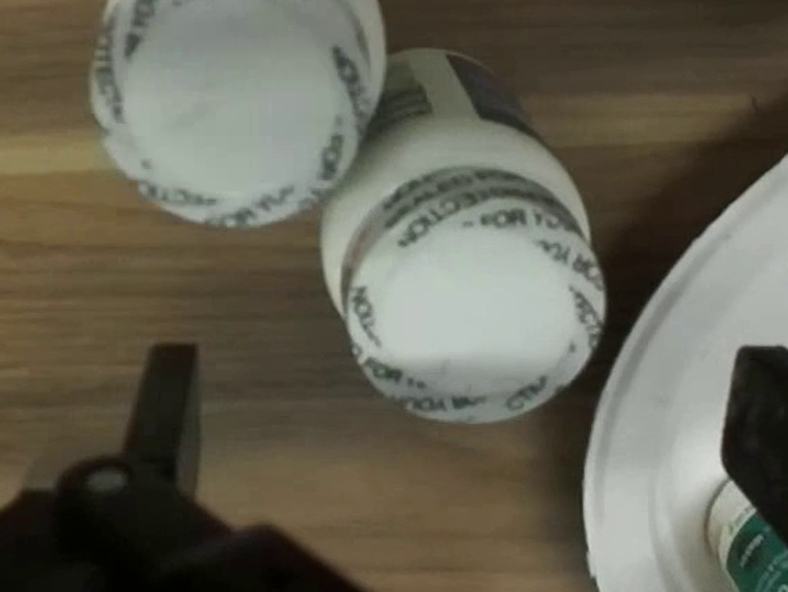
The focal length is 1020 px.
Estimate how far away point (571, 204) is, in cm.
16.2
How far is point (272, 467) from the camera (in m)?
0.269
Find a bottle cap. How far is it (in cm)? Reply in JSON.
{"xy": [471, 282], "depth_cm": 15.2}
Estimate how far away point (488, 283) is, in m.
0.152
